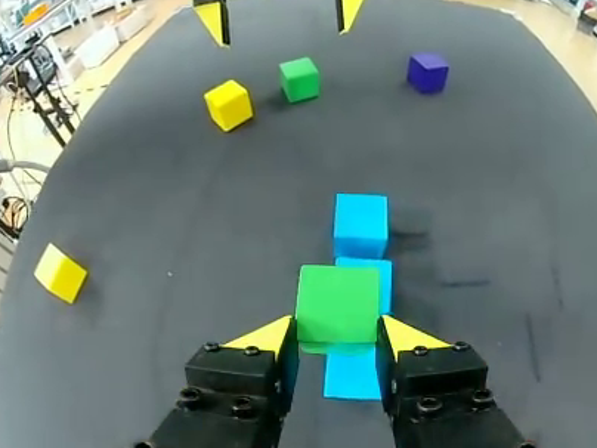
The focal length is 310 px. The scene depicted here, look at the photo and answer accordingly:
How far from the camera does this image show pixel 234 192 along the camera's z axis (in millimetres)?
233

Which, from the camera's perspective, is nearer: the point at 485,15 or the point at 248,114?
the point at 248,114

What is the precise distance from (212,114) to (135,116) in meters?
0.113

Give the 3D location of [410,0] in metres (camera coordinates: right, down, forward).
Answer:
(0.178, -0.388, 0.414)

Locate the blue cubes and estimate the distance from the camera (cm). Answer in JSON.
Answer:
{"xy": [362, 222], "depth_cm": 17.4}

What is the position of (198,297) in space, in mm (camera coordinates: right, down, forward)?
(-66, 48, 193)

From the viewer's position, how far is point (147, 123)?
0.296 meters

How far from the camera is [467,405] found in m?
0.059

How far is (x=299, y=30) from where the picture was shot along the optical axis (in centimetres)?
36.7

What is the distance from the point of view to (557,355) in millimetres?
136

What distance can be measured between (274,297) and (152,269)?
0.093 metres

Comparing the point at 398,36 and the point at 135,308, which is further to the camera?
the point at 398,36

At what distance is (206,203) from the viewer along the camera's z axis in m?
0.230

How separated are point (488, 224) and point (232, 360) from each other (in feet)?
0.643

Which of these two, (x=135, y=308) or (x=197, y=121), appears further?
(x=197, y=121)

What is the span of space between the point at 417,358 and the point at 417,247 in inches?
5.10

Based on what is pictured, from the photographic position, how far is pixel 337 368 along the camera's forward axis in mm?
138

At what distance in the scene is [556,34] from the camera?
1.816m

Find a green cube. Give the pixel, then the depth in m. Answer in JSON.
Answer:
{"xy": [337, 305], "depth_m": 0.101}
